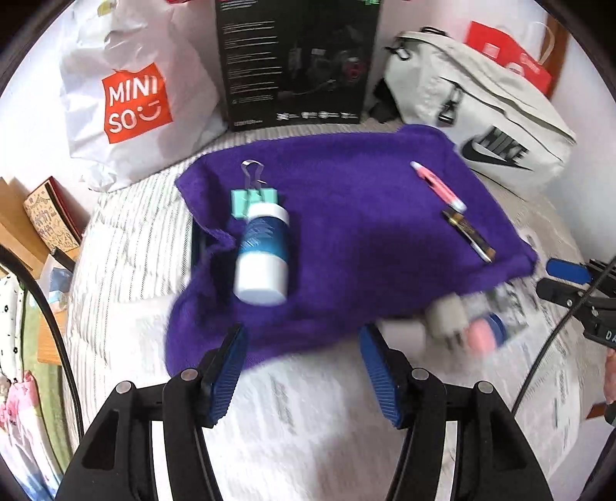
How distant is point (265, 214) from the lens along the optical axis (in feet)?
0.593

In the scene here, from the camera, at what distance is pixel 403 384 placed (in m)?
0.069

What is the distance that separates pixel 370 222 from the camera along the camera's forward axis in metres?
0.221

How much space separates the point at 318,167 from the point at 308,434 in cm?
26.2

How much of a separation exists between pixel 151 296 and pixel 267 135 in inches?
10.38

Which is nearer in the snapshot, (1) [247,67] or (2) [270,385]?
(2) [270,385]

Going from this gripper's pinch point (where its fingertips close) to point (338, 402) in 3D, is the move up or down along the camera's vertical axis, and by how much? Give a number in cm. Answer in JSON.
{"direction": "down", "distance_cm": 6.4}

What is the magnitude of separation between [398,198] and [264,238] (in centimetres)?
16.0

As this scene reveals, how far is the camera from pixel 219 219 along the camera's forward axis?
203 mm

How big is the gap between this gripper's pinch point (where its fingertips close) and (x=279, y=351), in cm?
3.5

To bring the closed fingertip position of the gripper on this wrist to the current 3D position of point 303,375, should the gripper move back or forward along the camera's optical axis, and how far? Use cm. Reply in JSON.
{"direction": "forward", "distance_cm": 3.1}

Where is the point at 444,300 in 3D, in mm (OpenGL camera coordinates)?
(110, -26, -161)

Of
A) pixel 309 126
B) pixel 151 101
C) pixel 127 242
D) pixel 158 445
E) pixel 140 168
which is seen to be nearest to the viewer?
pixel 158 445

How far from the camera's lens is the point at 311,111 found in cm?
29.9

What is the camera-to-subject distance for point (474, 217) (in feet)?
0.767

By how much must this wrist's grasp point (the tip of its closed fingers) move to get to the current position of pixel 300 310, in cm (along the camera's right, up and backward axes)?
(-0.3, 0.2, -4.9)

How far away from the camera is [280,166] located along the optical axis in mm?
246

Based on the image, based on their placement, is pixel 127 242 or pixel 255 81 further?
pixel 255 81

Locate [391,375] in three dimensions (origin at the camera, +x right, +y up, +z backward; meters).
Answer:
(0.031, -0.038, -0.073)

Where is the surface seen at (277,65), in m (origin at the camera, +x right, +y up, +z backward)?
(-0.035, 0.262, -0.222)

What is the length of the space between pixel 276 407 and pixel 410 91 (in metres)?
0.426

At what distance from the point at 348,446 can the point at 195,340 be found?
0.130 m

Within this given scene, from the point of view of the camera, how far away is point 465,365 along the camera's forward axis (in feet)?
0.523

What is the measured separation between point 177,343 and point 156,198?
202mm

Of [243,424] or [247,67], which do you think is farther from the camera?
[247,67]

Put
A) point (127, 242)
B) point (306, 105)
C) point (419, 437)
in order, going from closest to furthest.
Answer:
1. point (419, 437)
2. point (127, 242)
3. point (306, 105)

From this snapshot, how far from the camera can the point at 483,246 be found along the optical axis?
0.665ft
